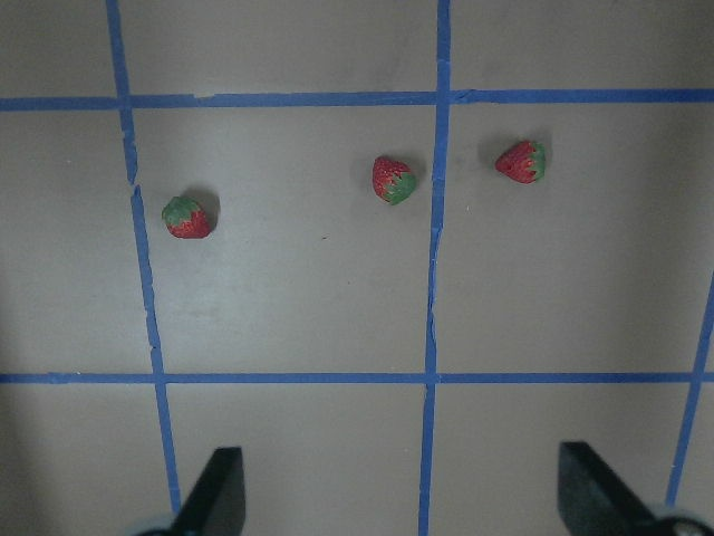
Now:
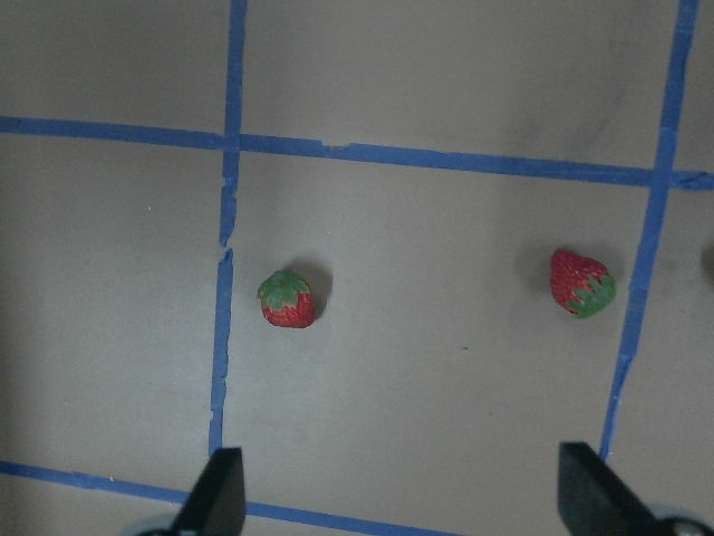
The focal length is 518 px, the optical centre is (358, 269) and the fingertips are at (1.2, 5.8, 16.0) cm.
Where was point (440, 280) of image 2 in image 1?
[298, 190]
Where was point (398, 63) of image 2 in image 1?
[242, 28]
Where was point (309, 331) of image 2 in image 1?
[207, 240]
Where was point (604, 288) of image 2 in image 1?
[403, 181]
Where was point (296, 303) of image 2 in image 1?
[190, 218]
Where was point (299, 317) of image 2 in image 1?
[195, 229]
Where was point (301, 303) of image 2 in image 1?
[195, 218]
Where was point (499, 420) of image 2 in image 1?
[355, 287]
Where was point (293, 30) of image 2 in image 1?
[157, 9]
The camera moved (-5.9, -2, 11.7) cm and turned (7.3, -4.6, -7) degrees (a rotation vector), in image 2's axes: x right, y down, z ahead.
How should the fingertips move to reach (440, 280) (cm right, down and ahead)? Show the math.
Same point in image 1: (298, 190)
Lens distortion: small
Corrected for the turn = (298, 190) rotated by (-7.3, 4.6, 7) degrees = (346, 253)
Shift in x = 346 − 440 = -94 px
Pixels from centre = 346 − 358 = -12 px
Depth = (focal length × move right − pixels from centre × move ahead) / shift = (518 × (-5.9) − (-12) × 11.7) / (-94) = (-3056.2 − (-140.4)) / (-94) = -2915.8 / (-94) = 31.0 cm
Right of the camera = (x − centre x) × depth / focal length = (440 − 358) × 31.0 / 518 = 4.9 cm
Down from the camera = (y − centre y) × depth / focal length = (280 − 269) × 31.0 / 518 = 0.7 cm
From the fingertips = (right, down, depth) − fingertips = (4.9, 0.7, 31.0) − (1.2, 5.8, 16.0) = (3.7, -5.1, 15.0) cm
Between the fingers? no
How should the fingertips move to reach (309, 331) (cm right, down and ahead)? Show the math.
Same point in image 1: (207, 240)
Lens distortion: small
Corrected for the turn = (207, 240) rotated by (-7.3, 4.6, 7) degrees = (252, 291)
Shift in x = 252 − 309 = -57 px
Pixels from centre = 252 − 358 = -106 px
Depth = (focal length × move right − pixels from centre × move ahead) / shift = (518 × (-5.9) − (-106) × 11.7) / (-57) = (-3056.2 − (-1240.2)) / (-57) = -1816 / (-57) = 31.9 cm
Right of the camera = (x − centre x) × depth / focal length = (309 − 358) × 31.9 / 518 = -3.0 cm
Down from the camera = (y − centre y) × depth / focal length = (331 − 269) × 31.9 / 518 = 3.8 cm
From the fingertips = (right, down, depth) − fingertips = (-3.0, 3.8, 31.9) − (1.2, 5.8, 16.0) = (-4.2, -2.0, 15.9) cm
Between the fingers? no
